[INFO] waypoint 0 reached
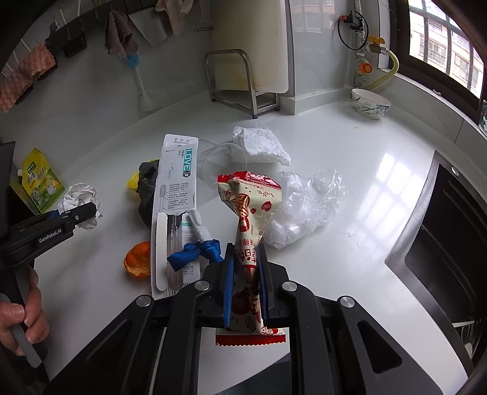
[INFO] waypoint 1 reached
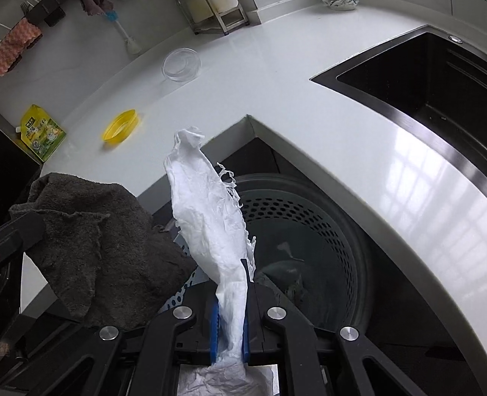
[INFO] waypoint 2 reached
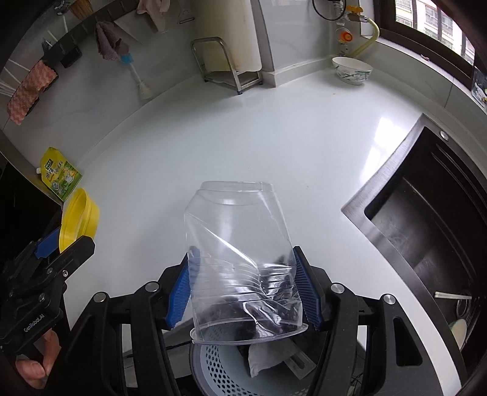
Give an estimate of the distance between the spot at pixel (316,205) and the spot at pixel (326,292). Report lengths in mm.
Around 179 mm.
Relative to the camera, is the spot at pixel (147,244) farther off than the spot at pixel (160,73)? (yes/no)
No.
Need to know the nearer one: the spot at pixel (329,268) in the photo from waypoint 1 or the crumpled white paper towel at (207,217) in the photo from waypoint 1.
Pretty sure it's the crumpled white paper towel at (207,217) in the photo from waypoint 1.
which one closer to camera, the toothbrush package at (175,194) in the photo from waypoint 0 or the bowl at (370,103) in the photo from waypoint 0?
The toothbrush package, it seems.
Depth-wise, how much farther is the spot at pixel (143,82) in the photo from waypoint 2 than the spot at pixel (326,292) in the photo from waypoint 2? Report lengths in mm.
The gap is 344 mm.
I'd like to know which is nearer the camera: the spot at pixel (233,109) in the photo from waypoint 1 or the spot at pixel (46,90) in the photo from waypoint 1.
The spot at pixel (233,109) in the photo from waypoint 1 sits closer.
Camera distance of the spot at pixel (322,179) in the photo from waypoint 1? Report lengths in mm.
197 mm or so.
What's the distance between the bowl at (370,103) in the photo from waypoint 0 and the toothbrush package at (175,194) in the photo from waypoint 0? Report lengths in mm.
Approximately 479 mm.
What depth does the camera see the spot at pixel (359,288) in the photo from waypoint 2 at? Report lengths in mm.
176 mm.
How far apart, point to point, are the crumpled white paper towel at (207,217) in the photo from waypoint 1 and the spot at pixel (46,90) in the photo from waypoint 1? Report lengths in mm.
approx 796 mm
